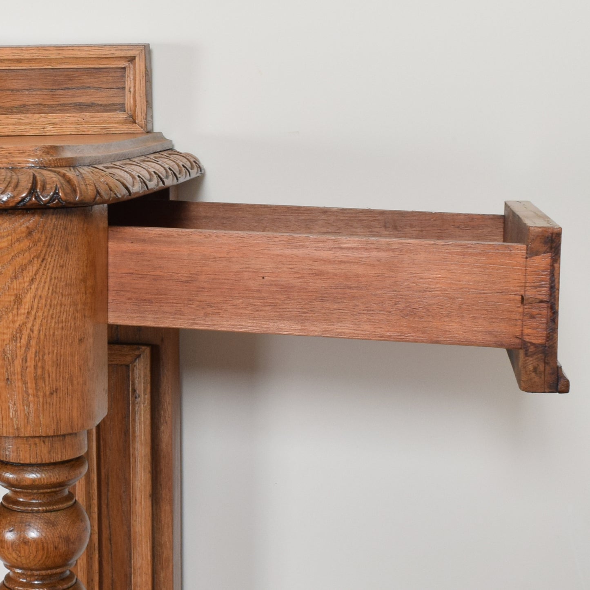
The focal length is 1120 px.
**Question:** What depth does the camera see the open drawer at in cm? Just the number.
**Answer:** 83.6

